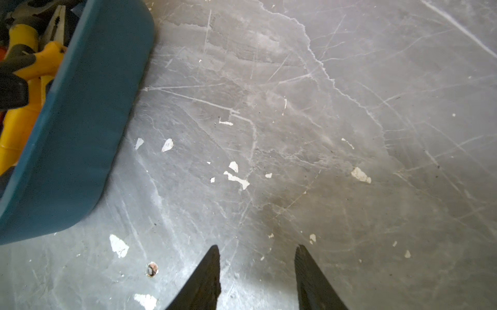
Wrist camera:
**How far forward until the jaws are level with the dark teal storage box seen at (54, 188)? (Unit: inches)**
Around 1.1 inches to go.

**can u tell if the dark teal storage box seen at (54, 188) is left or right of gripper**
Should be left.

